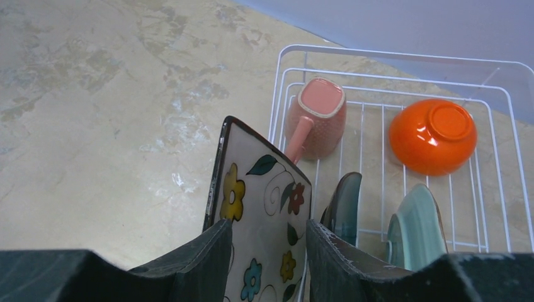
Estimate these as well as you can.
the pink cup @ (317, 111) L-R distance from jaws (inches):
right: 2.2
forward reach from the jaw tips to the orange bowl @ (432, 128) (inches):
7.2
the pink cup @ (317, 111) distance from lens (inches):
11.9
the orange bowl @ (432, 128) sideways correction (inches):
right: 8.0
